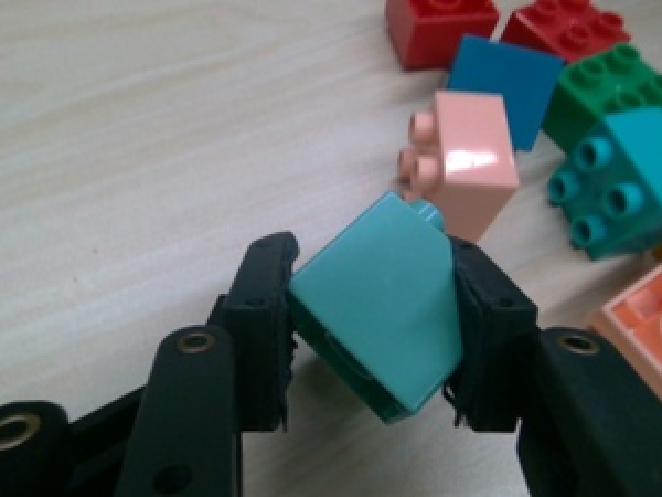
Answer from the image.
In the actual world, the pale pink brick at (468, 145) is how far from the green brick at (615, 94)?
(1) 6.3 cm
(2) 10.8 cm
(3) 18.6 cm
1
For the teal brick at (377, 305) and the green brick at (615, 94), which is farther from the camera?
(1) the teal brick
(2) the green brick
2
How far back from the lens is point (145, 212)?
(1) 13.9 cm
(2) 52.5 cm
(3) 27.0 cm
1
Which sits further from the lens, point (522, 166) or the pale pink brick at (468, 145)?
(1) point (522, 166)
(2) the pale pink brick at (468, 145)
1
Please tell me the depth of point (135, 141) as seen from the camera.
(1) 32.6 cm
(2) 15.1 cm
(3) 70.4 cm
2
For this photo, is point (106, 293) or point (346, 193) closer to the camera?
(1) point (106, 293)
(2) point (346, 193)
1
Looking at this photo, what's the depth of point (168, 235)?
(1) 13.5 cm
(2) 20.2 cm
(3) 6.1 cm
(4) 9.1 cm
1
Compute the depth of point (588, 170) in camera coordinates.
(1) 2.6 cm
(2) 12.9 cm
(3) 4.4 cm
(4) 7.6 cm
2
